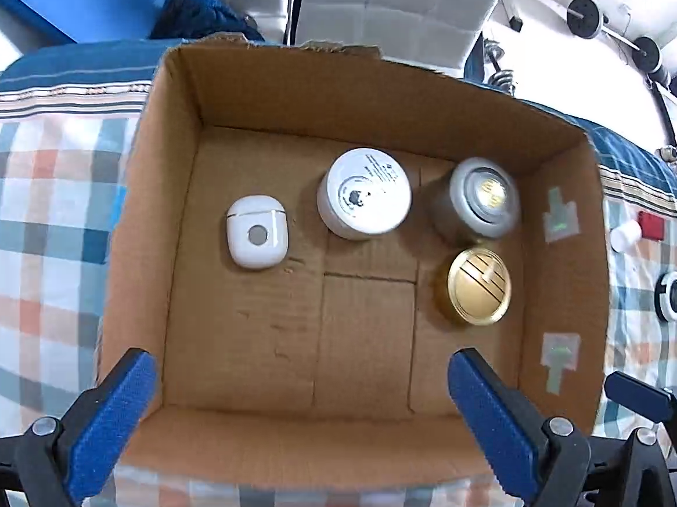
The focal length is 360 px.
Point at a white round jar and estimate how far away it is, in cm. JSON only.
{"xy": [365, 194], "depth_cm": 25.7}
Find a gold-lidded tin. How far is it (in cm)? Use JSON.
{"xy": [478, 286], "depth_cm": 26.1}
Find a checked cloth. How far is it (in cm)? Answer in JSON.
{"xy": [19, 270], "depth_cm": 26.3}
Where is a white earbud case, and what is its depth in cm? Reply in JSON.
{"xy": [256, 232], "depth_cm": 26.0}
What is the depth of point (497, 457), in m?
0.07
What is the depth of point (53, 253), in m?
0.27
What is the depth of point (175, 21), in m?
0.58
